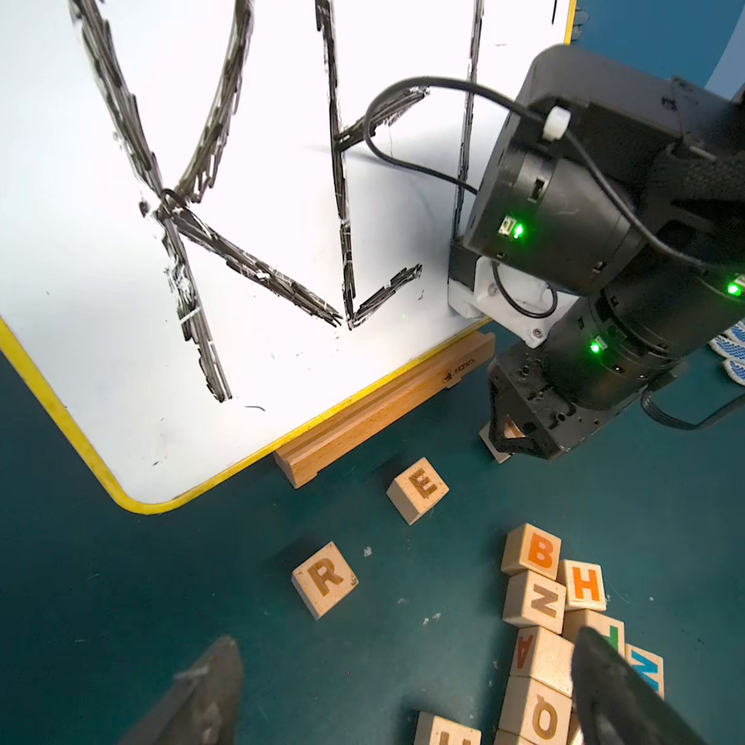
Question: What is the Euclidean distance from the gripper fingertips to the wooden stand at (321, 446)? (in centimetres) Number only.
Answer: 17.4

